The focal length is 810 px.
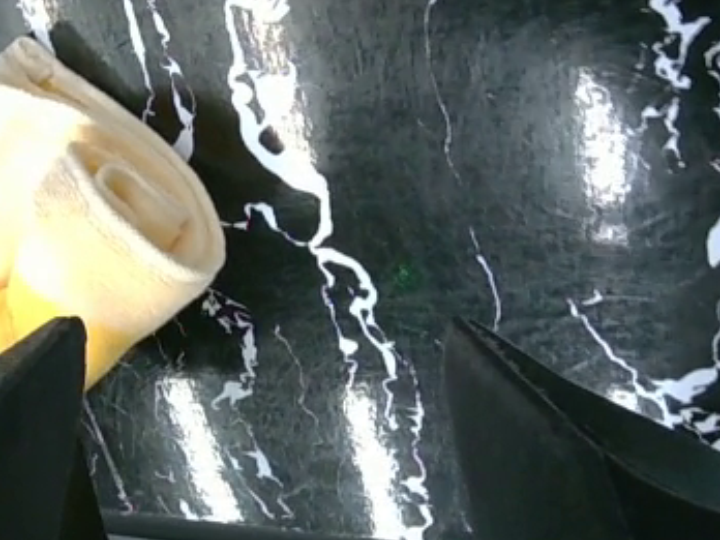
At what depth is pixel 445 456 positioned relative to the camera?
315 mm

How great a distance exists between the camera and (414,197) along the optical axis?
0.259 metres

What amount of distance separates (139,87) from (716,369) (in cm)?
20.6

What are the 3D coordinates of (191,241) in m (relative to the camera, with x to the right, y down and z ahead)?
(-0.054, -0.009, 0.257)

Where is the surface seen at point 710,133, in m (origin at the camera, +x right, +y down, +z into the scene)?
(0.094, -0.037, 0.228)

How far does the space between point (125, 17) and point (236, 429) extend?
17.3cm

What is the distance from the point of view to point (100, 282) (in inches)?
9.62

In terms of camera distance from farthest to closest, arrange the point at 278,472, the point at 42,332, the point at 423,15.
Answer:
the point at 278,472 → the point at 423,15 → the point at 42,332

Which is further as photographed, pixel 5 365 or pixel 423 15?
pixel 423 15

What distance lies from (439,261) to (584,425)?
0.174m

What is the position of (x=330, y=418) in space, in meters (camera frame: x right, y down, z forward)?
(-0.012, 0.058, 0.320)

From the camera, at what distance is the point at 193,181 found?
0.867 feet

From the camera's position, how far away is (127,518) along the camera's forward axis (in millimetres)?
391

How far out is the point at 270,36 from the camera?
9.49 inches

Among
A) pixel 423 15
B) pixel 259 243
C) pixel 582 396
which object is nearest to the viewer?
pixel 582 396

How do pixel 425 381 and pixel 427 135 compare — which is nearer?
pixel 427 135

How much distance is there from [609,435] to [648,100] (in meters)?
0.156

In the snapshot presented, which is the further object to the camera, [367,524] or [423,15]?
[367,524]

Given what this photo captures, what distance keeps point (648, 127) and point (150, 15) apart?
0.151 m

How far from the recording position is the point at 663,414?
282 mm

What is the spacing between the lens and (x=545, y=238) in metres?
0.257

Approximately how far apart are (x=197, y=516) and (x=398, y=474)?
0.107 m

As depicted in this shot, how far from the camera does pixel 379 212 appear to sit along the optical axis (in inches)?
10.44
